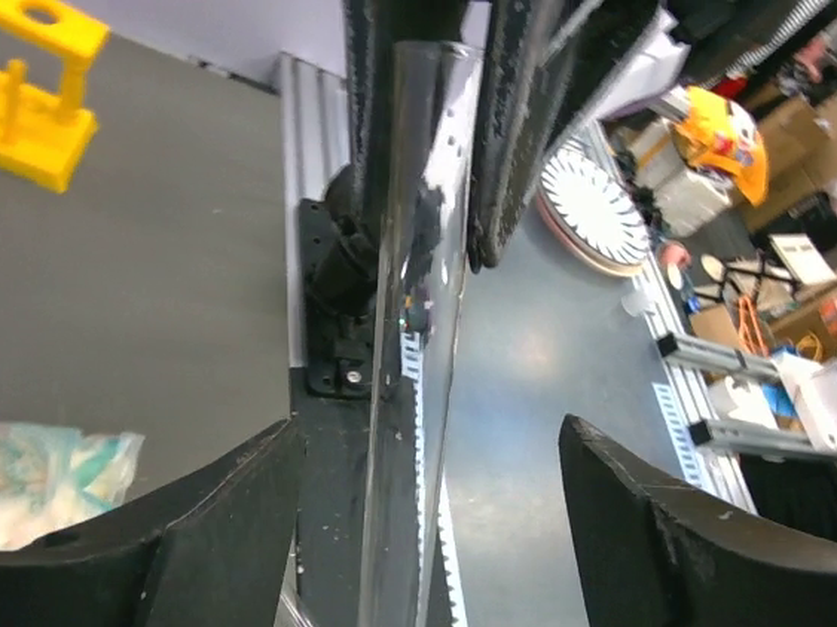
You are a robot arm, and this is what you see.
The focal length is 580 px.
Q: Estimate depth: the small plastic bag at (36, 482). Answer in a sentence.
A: I'd estimate 298 millimetres.
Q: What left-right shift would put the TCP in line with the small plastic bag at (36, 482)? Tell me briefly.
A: Just about 204 millimetres to the left.
